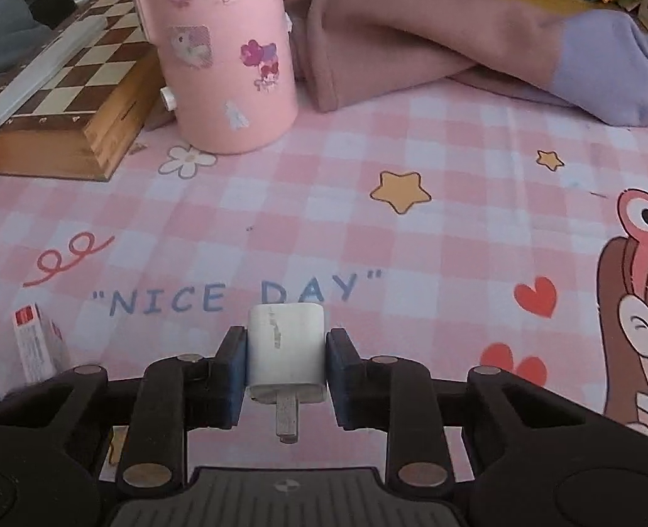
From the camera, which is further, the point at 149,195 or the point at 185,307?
the point at 149,195

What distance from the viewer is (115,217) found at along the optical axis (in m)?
0.272

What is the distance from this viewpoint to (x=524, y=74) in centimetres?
29.7

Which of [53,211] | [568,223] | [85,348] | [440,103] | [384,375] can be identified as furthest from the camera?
[440,103]

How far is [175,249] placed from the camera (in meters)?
0.256

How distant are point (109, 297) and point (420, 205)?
0.598ft

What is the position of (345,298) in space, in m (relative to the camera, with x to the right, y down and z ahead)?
(0.011, 0.017, 0.233)

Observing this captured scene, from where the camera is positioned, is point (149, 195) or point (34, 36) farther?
point (34, 36)

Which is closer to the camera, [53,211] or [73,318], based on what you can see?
[73,318]

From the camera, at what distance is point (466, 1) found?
0.993ft

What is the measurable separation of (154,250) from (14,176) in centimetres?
16.1

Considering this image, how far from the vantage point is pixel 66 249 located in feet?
0.848

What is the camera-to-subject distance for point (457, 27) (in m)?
0.300

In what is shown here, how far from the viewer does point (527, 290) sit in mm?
230

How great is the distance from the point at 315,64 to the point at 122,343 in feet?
0.722

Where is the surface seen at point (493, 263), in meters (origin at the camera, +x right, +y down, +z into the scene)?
(0.091, 0.001, 0.240)

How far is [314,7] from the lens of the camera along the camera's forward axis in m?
0.323

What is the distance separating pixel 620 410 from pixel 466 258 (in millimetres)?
117

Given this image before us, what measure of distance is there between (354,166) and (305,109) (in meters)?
0.069

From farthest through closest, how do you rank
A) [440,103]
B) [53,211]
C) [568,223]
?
[440,103]
[53,211]
[568,223]

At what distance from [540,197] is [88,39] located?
1.219 ft

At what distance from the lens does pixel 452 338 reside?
218mm

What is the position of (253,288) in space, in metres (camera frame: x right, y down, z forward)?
(-0.036, 0.013, 0.239)
